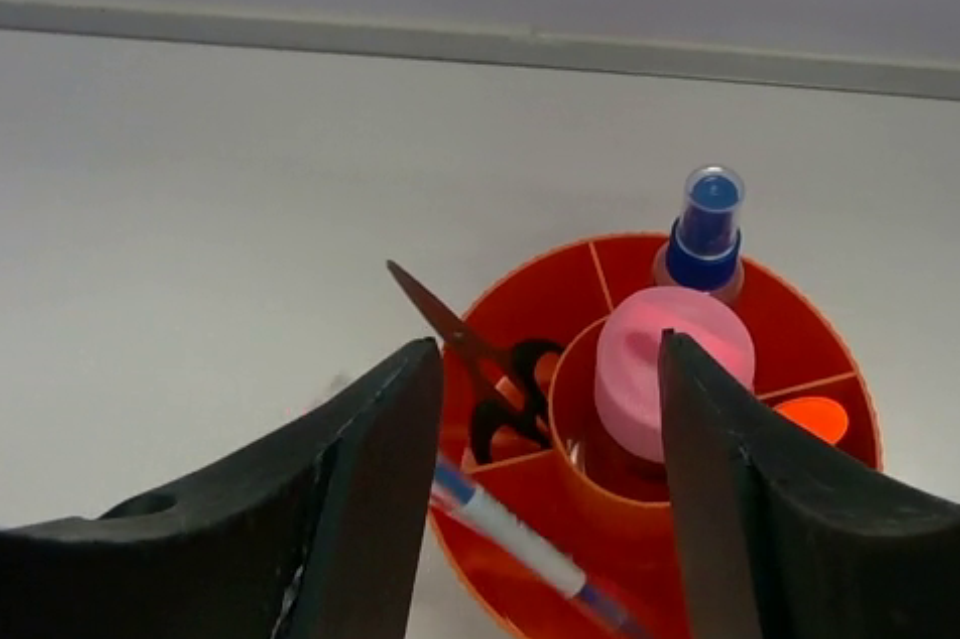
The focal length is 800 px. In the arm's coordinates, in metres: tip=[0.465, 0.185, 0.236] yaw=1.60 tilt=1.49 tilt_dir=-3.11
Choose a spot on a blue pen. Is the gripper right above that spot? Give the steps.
Blue pen: at (458, 492)
Spot straight below the gripper: (576, 550)
Gap right in the picture ≈ -0.034 m
Gap up in the picture ≈ 0.008 m
Picture right, in the arm's axes = (cos(yaw), sin(yaw)) = (cos(1.60), sin(1.60)) = (-0.029, 1.000)
Picture up, in the arm's axes = (-sin(yaw), cos(yaw)) = (-1.000, -0.029)
Move = gap right * picture right + gap up * picture up = -0.034 * (-0.029, 1.000) + 0.008 * (-1.000, -0.029) = (-0.007, -0.034) m
New position = tip + move = (0.465, 0.185) + (-0.007, -0.034) = (0.458, 0.151) m
Length of the move = sqrt((-0.007)^2 + (-0.034)^2) = 0.035 m
Lined up (within 0.02 m)? 0.035 >= 0.02, so no
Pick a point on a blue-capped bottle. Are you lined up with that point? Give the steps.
Blue-capped bottle: at (700, 257)
Spot straight below the gripper: (576, 550)
Gap right in the picture ≈ 0.041 m
Gap up in the picture ≈ 0.067 m
Picture right, in the arm's axes = (cos(yaw), sin(yaw)) = (cos(1.60), sin(1.60)) = (-0.029, 1.000)
Picture up, in the arm's axes = (-sin(yaw), cos(yaw)) = (-1.000, -0.029)
Move = gap right * picture right + gap up * picture up = 0.041 * (-0.029, 1.000) + 0.067 * (-1.000, -0.029) = (-0.068, 0.039) m
New position = tip + move = (0.465, 0.185) + (-0.068, 0.039) = (0.397, 0.224) m
Length of the move = sqrt((-0.068)^2 + 0.039^2) = 0.078 m
Lined up (within 0.02 m)? 0.078 >= 0.02, so no
